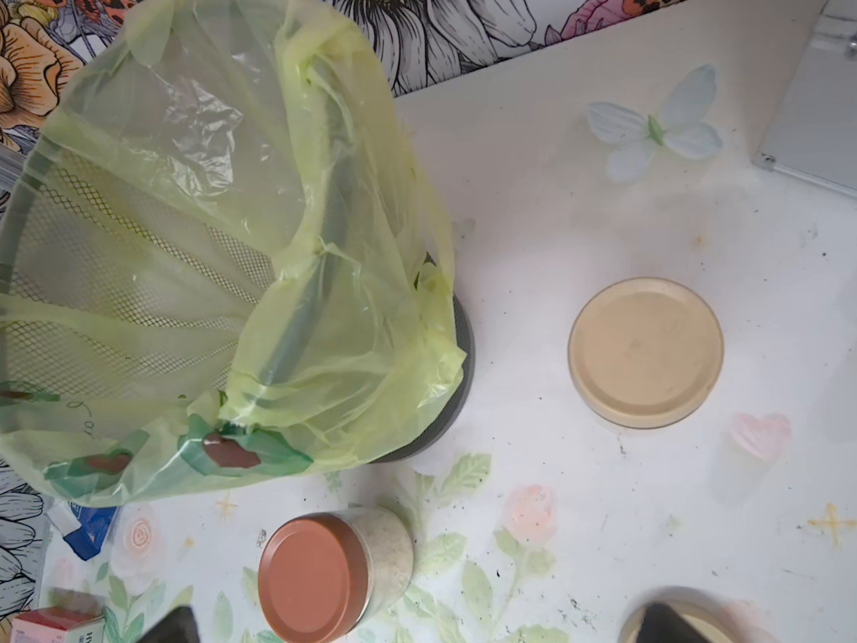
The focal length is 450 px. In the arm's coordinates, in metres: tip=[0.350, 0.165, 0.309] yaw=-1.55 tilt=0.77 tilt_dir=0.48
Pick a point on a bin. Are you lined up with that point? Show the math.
Bin: at (123, 263)
Going straight down, the gripper lands at: (563, 511)
Error right in the picture ≈ -0.270 m
Error up in the picture ≈ 0.163 m
Picture right, in the arm's axes = (cos(yaw), sin(yaw)) = (cos(-1.55), sin(-1.55)) = (0.021, -1.000)
Picture up, in the arm's axes = (-sin(yaw), cos(yaw)) = (1.000, 0.021)
Move = error right * picture right + error up * picture up = -0.270 * (0.021, -1.000) + 0.163 * (1.000, 0.021) = (0.157, 0.273) m
Goal = tip + move = (0.350, 0.165) + (0.157, 0.273) = (0.507, 0.438) m
Distance to move = sqrt(0.157^2 + 0.273^2) = 0.315 m
Lined up (within 0.02 m)? 0.315 >= 0.02, so no
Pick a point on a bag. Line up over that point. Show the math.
Bag: at (345, 229)
Going straight down, the gripper lands at: (563, 511)
Error right in the picture ≈ -0.045 m
Error up in the picture ≈ 0.111 m
Picture right, in the arm's axes = (cos(yaw), sin(yaw)) = (cos(-1.55), sin(-1.55)) = (0.021, -1.000)
Picture up, in the arm's axes = (-sin(yaw), cos(yaw)) = (1.000, 0.021)
Move = error right * picture right + error up * picture up = -0.045 * (0.021, -1.000) + 0.111 * (1.000, 0.021) = (0.110, 0.047) m
Goal = tip + move = (0.350, 0.165) + (0.110, 0.047) = (0.460, 0.212) m
Distance to move = sqrt(0.110^2 + 0.047^2) = 0.120 m
Lined up before the move (within 0.02 m)? 0.120 >= 0.02, so no
